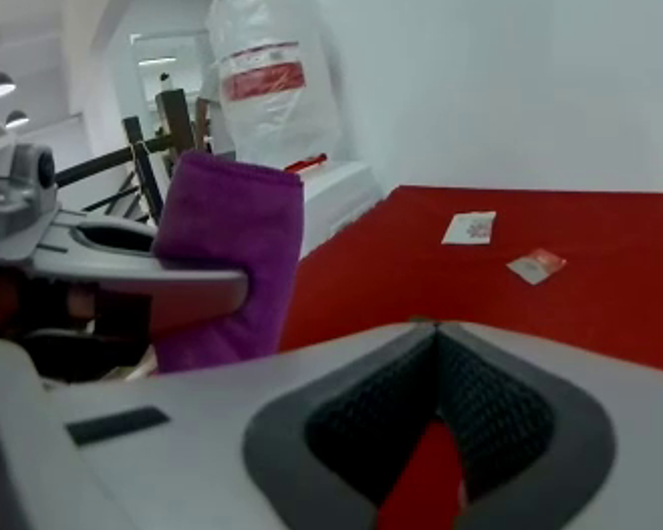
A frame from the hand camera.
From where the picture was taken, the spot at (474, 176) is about 64.2 centimetres away.
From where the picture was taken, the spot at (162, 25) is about 327.5 centimetres away.
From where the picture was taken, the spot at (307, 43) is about 58.1 centimetres away.
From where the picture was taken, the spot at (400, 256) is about 53.1 centimetres away.
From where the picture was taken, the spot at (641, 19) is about 22.5 centimetres away.
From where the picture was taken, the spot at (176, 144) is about 183.9 centimetres away.
